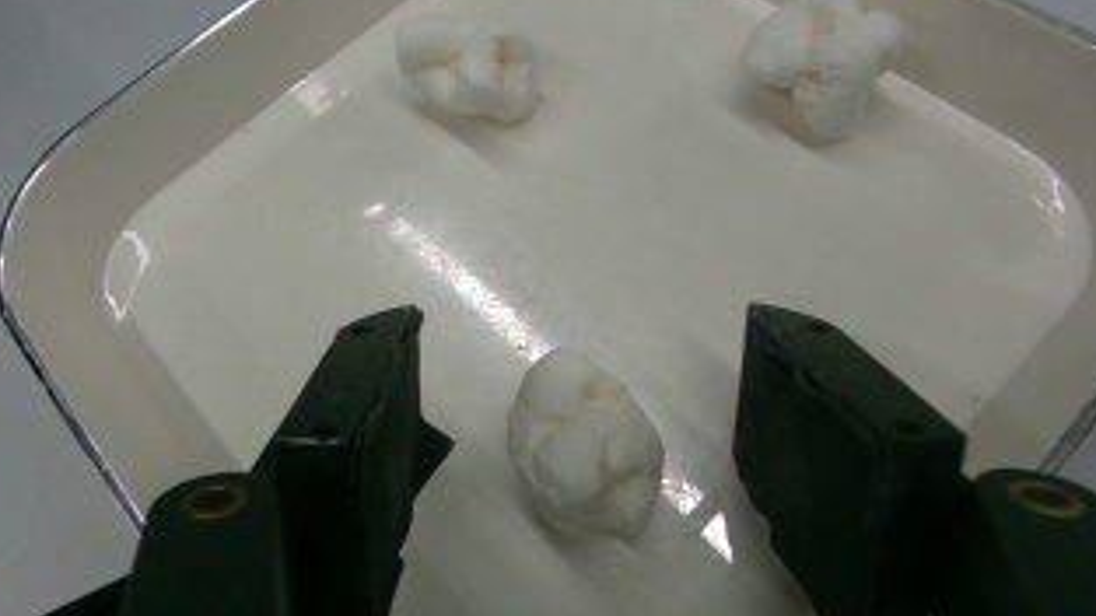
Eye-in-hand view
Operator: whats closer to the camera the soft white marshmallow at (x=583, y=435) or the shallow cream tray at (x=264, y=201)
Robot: the soft white marshmallow
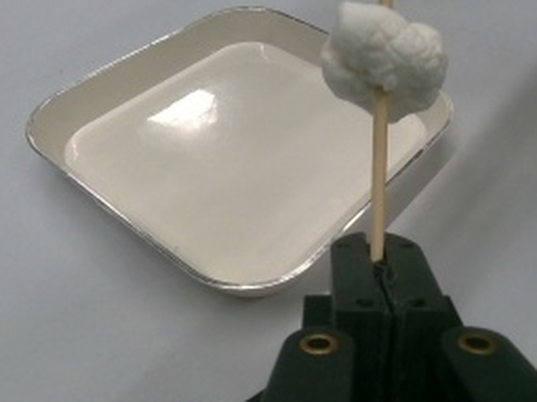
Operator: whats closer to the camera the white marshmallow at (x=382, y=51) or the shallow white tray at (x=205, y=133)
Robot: the white marshmallow
